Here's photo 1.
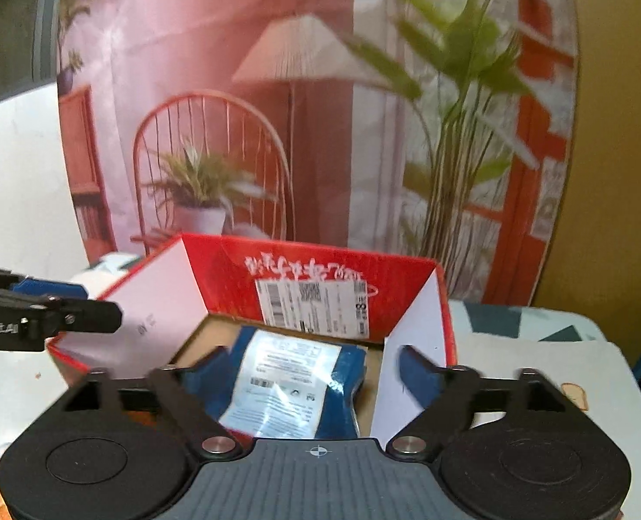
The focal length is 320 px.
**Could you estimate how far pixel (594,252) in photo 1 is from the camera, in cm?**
Approximately 43.4 centimeters.

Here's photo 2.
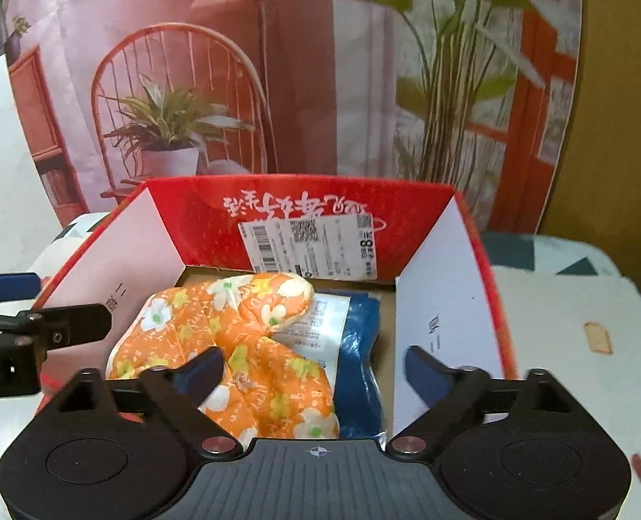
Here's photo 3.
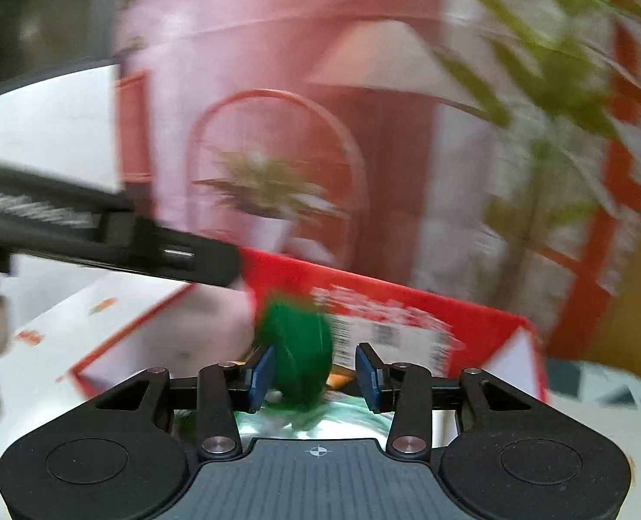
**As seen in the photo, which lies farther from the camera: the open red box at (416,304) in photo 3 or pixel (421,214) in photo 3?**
The more distant is pixel (421,214) in photo 3.

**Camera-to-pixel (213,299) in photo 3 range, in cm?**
The camera is 31.0 centimeters from pixel (213,299) in photo 3.

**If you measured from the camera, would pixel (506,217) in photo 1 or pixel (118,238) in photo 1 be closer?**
It's pixel (506,217) in photo 1.

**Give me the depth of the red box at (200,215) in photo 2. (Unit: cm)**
It's about 31.5 centimeters away.

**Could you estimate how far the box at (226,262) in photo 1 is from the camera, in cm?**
Its depth is about 38.0 centimeters.

